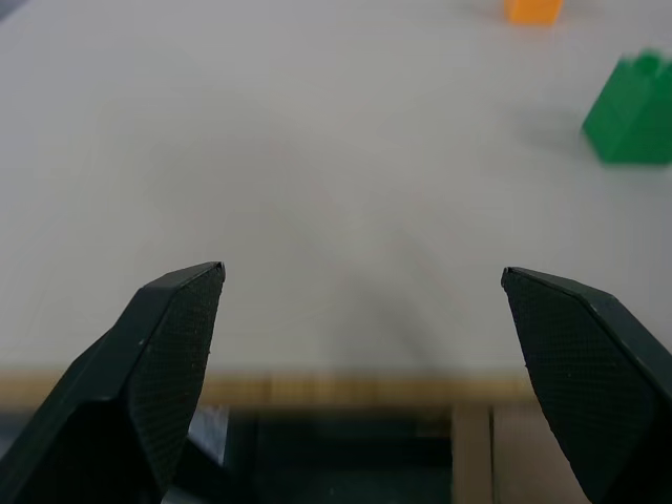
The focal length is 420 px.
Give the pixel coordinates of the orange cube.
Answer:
(532, 9)

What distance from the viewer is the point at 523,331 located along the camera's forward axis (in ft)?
0.307

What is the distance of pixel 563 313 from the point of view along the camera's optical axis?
0.077 m

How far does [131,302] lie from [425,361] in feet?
0.305

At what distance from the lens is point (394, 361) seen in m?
0.134

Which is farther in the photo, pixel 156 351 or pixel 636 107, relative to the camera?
pixel 636 107

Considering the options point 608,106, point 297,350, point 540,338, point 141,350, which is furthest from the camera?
point 608,106

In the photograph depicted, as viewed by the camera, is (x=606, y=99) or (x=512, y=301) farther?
(x=606, y=99)

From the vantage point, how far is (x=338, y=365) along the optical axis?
135 millimetres

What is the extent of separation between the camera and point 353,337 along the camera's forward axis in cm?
14.0

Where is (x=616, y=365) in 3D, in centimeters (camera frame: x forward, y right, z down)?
(6.3, 4.3, 1.7)

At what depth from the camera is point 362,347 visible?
0.453 ft

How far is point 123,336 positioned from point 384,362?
0.089m

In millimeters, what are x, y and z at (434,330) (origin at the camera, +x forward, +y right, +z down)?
(138, 33, 26)

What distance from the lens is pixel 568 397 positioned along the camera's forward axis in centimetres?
7.5

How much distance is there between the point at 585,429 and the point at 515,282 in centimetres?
3.7

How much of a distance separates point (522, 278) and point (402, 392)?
0.056 m

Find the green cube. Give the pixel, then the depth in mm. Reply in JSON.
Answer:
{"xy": [634, 110], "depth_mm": 175}

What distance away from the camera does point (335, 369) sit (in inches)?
5.30
